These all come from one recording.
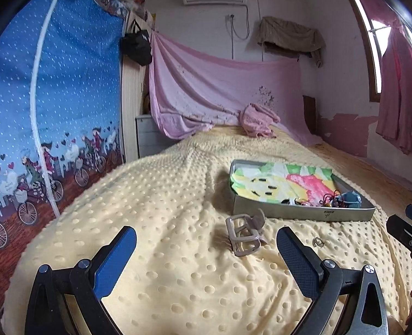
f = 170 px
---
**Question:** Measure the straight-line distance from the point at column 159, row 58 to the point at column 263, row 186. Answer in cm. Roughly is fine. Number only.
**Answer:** 172

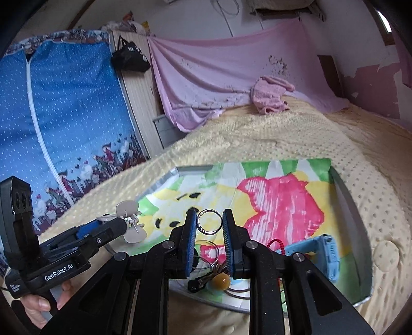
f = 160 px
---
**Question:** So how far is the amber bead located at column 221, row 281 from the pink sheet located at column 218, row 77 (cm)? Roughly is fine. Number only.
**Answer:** 153

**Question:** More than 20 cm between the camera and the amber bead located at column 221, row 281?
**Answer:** No.

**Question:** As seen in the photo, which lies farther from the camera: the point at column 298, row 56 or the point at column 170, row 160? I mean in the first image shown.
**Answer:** point at column 298, row 56

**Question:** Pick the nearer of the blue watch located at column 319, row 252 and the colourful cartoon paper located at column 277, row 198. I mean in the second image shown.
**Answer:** blue watch

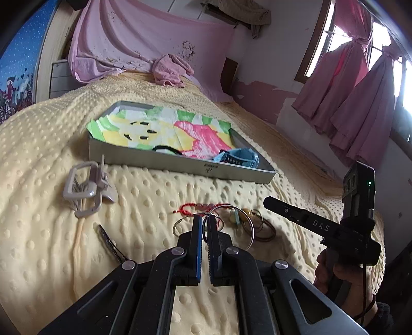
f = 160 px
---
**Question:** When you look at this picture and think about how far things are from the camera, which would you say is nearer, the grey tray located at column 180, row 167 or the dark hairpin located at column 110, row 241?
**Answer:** dark hairpin

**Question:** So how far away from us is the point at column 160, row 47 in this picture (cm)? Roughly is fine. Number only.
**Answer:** 110

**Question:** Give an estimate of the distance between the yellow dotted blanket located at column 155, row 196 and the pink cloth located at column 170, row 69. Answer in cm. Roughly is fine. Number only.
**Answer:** 120

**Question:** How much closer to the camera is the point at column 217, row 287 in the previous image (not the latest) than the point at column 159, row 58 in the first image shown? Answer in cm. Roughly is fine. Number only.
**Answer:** 133

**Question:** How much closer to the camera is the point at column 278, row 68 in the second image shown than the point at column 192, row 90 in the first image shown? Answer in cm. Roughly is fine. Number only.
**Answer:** 37

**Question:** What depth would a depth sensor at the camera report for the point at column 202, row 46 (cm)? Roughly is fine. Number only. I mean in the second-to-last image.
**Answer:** 125

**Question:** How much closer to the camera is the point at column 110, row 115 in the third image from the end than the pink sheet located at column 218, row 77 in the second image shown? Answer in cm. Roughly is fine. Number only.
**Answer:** 37

